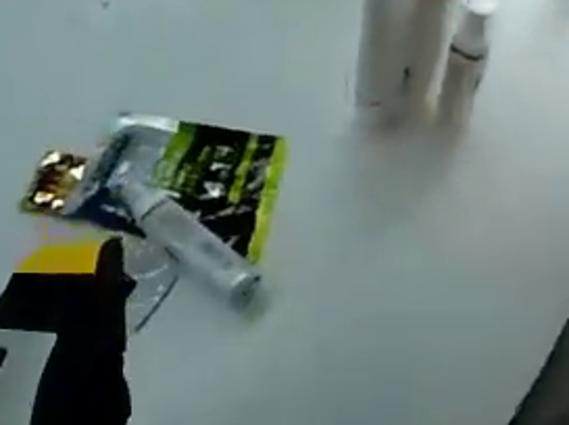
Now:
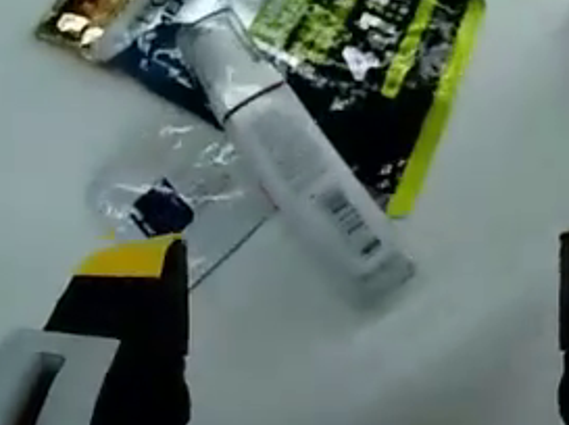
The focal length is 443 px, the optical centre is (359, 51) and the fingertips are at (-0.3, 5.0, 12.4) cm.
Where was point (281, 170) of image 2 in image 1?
[176, 236]
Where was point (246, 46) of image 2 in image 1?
[149, 188]
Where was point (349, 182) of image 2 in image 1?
[212, 237]
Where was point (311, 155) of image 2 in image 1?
[190, 226]
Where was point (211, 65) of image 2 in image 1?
[131, 197]
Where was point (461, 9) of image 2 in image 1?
[271, 147]
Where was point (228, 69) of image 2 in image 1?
[141, 197]
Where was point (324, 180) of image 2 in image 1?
[199, 237]
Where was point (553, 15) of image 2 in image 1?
[337, 135]
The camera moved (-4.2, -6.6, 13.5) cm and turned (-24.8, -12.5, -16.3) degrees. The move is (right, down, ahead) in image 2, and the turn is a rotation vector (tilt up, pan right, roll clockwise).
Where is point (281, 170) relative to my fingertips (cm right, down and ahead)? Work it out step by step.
Same point in image 1: (176, 236)
Lens distortion: too large to triangulate
Depth by eye ≈ 14.3 cm
Right of the camera ≈ -2.6 cm
Down from the camera ≈ 4.0 cm
Offset = (right, down, depth) - fingertips = (-2.6, 4.0, 14.3) - (-0.3, 5.0, 12.4) = (-2.3, -1.0, 1.9) cm
Between the fingers? no
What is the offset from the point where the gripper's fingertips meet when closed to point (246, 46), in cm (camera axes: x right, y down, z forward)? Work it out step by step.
Same point in image 1: (149, 188)
Lens distortion: too large to triangulate
Depth by eye ≈ 17.6 cm
Right of the camera = (x - centre x) × depth / focal length = (246 - 359) × 17.6 / 443 = -4.5 cm
Down from the camera = (y - centre y) × depth / focal length = (46 - 51) × 17.6 / 443 = -0.2 cm
Offset = (right, down, depth) - fingertips = (-4.5, -0.2, 17.6) - (-0.3, 5.0, 12.4) = (-4.2, -5.2, 5.2) cm
Between the fingers? no
